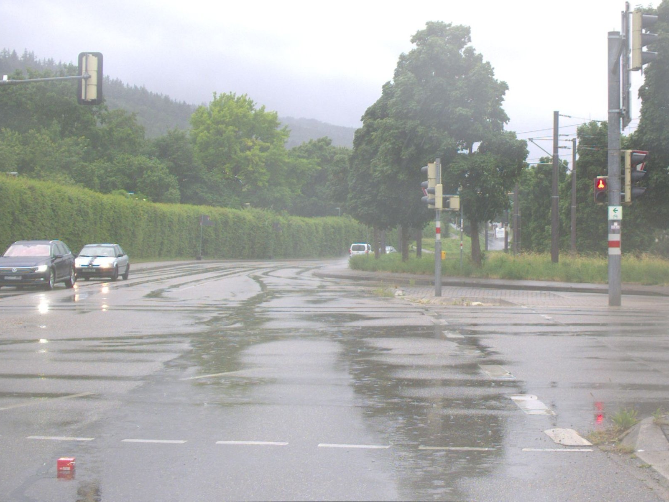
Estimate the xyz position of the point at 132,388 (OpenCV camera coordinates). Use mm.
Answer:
(-1988, 1344, 14112)

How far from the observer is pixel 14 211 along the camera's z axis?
5728 centimetres

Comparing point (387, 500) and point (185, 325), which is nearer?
point (387, 500)

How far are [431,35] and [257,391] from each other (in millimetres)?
42333

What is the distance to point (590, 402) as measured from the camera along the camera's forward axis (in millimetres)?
13086

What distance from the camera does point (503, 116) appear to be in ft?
177

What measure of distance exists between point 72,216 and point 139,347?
51.3 m

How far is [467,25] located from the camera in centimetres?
5451

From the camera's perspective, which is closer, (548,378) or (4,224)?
(548,378)

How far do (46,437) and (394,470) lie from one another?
2.86 metres

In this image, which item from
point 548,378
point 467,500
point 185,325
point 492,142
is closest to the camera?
point 467,500

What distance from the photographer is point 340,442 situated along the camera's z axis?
10450mm

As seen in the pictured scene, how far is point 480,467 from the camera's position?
9.30m

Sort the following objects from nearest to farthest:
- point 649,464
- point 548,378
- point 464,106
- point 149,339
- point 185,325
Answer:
point 649,464
point 548,378
point 149,339
point 185,325
point 464,106

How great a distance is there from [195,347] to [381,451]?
921cm

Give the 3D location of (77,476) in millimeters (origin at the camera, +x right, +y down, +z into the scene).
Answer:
(-1597, 1390, 8919)

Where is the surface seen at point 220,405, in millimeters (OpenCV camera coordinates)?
(-994, 1337, 12482)

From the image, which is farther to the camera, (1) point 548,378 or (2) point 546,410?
(1) point 548,378

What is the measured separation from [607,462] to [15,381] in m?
7.30

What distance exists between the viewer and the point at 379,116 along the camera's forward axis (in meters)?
64.9

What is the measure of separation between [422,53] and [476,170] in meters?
5.54

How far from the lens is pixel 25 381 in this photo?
1423 cm

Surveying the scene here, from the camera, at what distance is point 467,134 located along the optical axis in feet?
177
